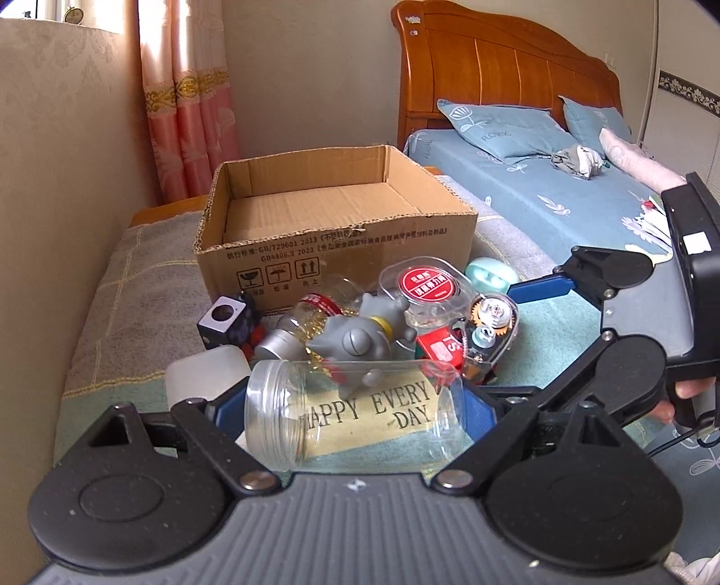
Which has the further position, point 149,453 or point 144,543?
point 149,453

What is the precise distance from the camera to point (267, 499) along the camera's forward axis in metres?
0.053

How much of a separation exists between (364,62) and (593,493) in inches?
60.68

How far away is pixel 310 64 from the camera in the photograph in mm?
1110

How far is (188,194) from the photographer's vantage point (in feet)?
2.225

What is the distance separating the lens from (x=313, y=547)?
1.61 inches

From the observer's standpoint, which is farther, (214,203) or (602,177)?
(602,177)

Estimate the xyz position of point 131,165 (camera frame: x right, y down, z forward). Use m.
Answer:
(-0.439, -0.269, 0.512)

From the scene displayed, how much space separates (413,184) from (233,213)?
239 millimetres

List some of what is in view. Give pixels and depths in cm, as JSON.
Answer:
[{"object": "blue sheet", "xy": [517, 189], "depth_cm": 82.9}, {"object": "crumpled grey cloth", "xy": [575, 161], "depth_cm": 94.7}, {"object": "pink curtain", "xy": [188, 117], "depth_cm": 56.8}, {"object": "polished wooden headboard", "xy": [495, 76], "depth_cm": 119.1}]

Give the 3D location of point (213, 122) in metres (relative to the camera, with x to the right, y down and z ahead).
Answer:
(-0.356, -0.452, 0.703)

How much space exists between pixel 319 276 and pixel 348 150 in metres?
0.263

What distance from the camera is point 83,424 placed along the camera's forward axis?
0.199 metres

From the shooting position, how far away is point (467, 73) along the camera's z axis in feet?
3.794

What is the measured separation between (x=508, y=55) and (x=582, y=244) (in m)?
1.205

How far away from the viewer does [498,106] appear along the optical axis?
48.40 inches

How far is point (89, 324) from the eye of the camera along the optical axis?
283 mm

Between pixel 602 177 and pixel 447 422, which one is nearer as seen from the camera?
pixel 447 422
